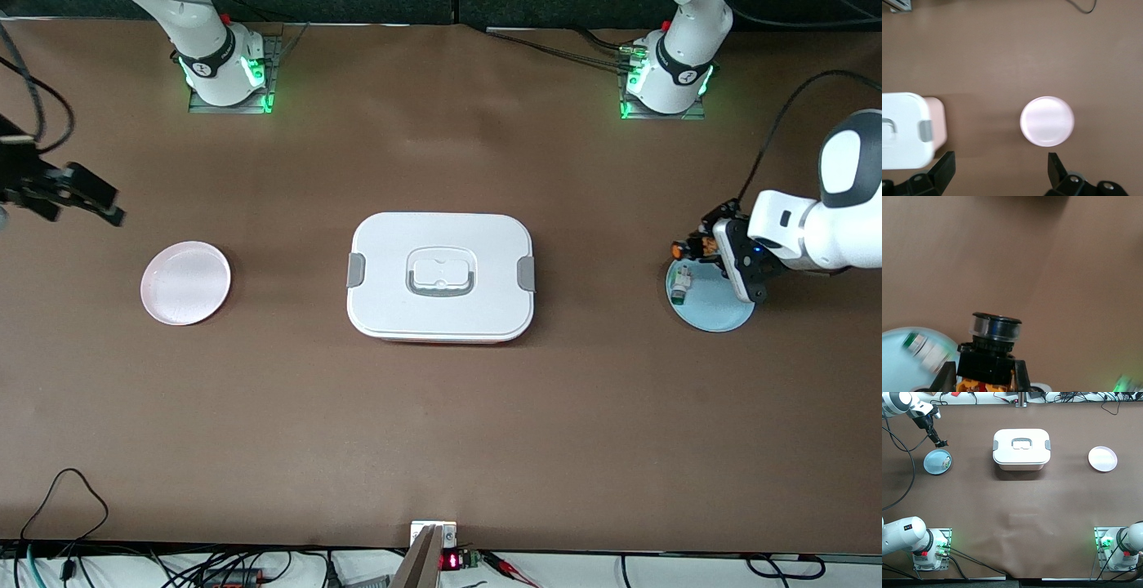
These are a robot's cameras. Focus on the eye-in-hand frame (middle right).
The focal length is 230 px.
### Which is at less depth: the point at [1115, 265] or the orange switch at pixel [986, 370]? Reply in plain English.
The orange switch at pixel [986, 370] is in front.

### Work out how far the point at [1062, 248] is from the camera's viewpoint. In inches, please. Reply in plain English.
The camera is 17.7in from the point at [1062, 248].

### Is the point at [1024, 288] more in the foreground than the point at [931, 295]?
no

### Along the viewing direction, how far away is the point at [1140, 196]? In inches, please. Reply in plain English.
The camera is 21.5in from the point at [1140, 196].

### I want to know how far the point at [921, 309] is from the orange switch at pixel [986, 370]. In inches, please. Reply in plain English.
Straight line: 8.9in.

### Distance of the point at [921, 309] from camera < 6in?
no

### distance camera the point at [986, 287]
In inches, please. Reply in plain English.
Close to 15.1in.

